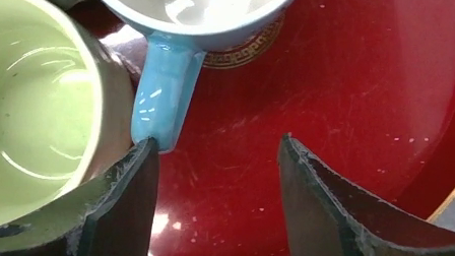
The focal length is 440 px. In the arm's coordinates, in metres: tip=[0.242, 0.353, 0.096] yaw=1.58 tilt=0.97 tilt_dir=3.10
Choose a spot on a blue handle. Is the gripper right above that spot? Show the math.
Blue handle: at (173, 61)
Going straight down, the gripper lands at: (210, 142)
Offset right in the picture ≈ -0.015 m
Offset up in the picture ≈ 0.028 m
Picture right, in the arm's axes = (cos(yaw), sin(yaw)) = (cos(1.58), sin(1.58)) = (-0.009, 1.000)
Picture up, in the arm's axes = (-sin(yaw), cos(yaw)) = (-1.000, -0.009)
Move = offset right · picture right + offset up · picture up = -0.015 · (-0.009, 1.000) + 0.028 · (-1.000, -0.009) = (-0.028, -0.015) m
New position = tip + move = (0.242, 0.353) + (-0.028, -0.015) = (0.214, 0.338) m
Length of the move = √((-0.028)² + (-0.015)²) = 0.032 m
Lined up (within 0.02 m)? 0.032 ≥ 0.02, so no
